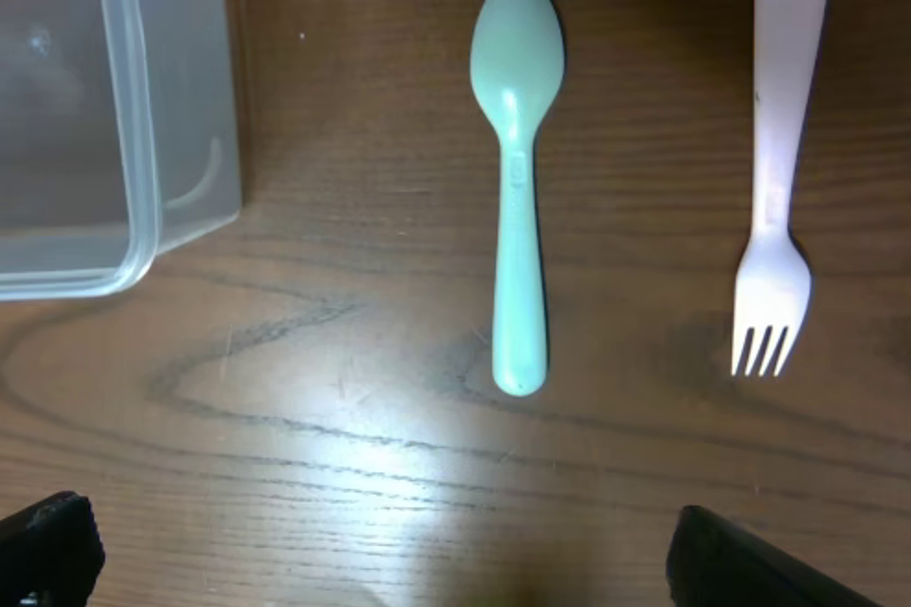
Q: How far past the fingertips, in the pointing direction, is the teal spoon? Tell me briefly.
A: 16.4 centimetres along the approach axis.
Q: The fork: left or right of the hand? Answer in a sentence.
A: For the fork, it's right.
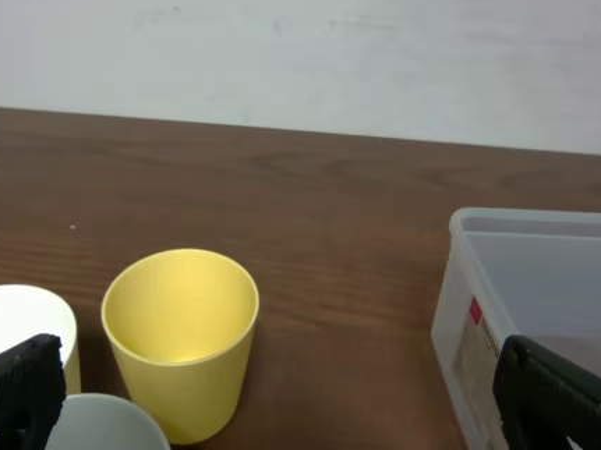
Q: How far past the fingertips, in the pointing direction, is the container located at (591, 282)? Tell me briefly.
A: 17.9 centimetres along the approach axis.
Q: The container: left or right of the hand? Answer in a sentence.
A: For the container, it's right.
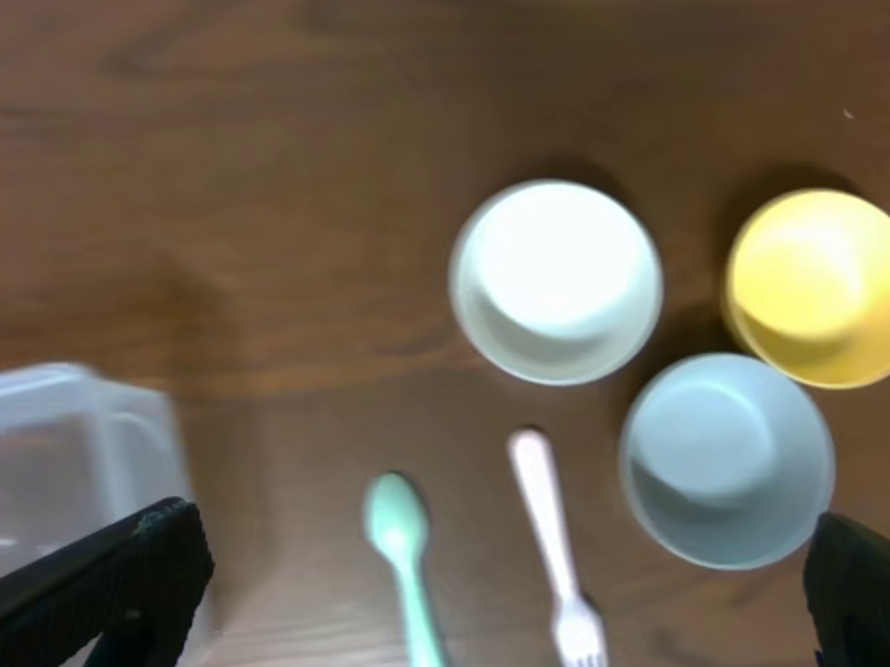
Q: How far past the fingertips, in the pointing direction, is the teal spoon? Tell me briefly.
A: 22.4 centimetres along the approach axis.
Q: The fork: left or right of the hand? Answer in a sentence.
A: For the fork, it's right.
